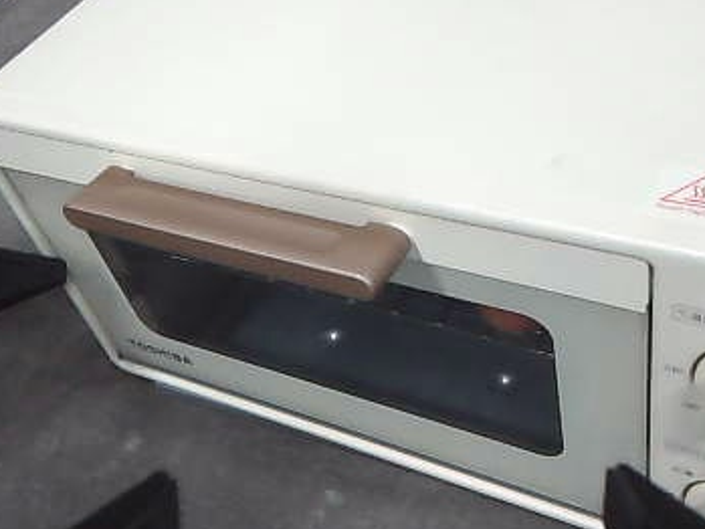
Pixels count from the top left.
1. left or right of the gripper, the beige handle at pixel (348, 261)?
Left.
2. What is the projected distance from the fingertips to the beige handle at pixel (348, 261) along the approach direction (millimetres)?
172 millimetres.
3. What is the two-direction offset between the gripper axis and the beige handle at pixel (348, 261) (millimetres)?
14 millimetres left / 29 millimetres down.
